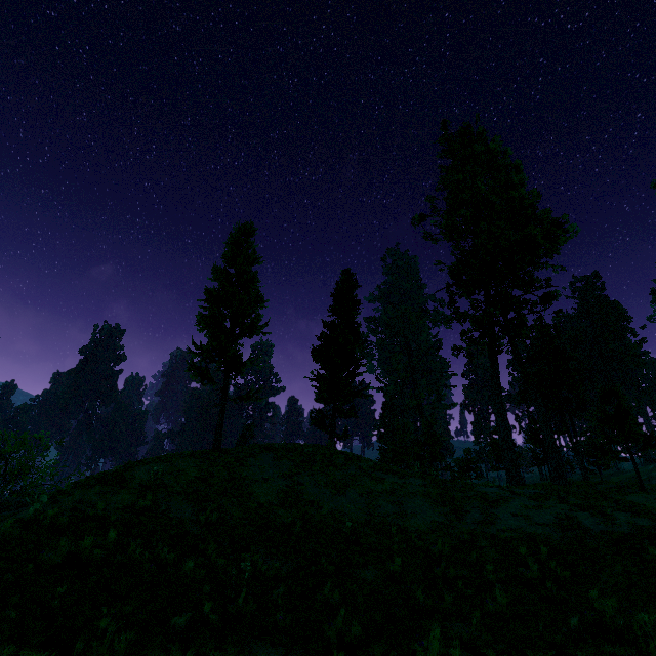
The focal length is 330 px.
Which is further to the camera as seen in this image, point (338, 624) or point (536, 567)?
point (536, 567)

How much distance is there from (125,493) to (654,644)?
47.4 feet

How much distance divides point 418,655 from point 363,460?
53.6 ft

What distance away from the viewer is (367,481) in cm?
1733

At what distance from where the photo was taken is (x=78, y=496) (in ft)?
38.8

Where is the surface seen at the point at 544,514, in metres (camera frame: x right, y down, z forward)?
(9.33, 8.00, 14.11)

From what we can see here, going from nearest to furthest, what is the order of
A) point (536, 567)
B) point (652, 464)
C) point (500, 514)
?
point (536, 567) → point (500, 514) → point (652, 464)

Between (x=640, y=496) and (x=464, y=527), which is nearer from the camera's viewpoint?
(x=464, y=527)

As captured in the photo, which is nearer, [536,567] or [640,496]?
[536,567]

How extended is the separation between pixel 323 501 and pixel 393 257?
6790cm

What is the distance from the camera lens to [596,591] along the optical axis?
7168mm

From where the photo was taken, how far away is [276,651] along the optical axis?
16.1 feet

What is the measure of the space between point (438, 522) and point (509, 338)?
856 inches

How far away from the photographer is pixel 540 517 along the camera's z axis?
13.8m

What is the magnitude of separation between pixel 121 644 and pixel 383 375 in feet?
246

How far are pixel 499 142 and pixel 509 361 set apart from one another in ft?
172

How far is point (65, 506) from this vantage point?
11008 mm

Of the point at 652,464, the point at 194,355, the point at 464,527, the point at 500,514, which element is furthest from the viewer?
the point at 652,464

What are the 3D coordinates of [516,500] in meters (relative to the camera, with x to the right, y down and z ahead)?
(9.16, 8.41, 15.97)

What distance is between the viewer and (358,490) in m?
16.1

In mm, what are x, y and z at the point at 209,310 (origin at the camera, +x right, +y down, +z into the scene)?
(-7670, -1162, 21250)

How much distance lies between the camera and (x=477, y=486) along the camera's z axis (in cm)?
1930

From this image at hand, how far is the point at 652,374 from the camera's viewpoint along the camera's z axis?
7356 centimetres
